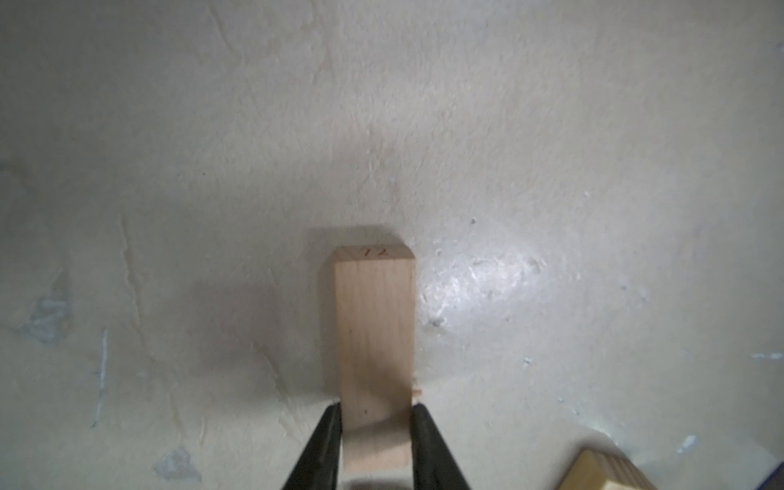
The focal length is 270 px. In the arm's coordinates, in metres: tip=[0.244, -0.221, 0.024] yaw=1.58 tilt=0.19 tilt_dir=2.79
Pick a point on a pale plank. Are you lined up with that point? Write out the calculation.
Pale plank: pixel (375, 331)
Spot straight below the gripper: (374, 394)
Gap right in the picture ≈ 0.000 m
Gap up in the picture ≈ 0.027 m
Picture right, in the arm's axes = (cos(yaw), sin(yaw)) = (cos(1.58), sin(1.58)) = (-0.009, 1.000)
Picture up, in the arm's axes = (-sin(yaw), cos(yaw)) = (-1.000, -0.009)
Move = gap right × picture right + gap up × picture up = 0.000 × (-0.009, 1.000) + 0.027 × (-1.000, -0.009) = (-0.027, 0.000) m
Goal = tip + move = (0.244, -0.221) + (-0.027, 0.000) = (0.217, -0.221) m
Distance to move = √((-0.027)² + 0.000²) = 0.027 m
Lined up (within 0.02 m)? 0.027 ≥ 0.02, so no
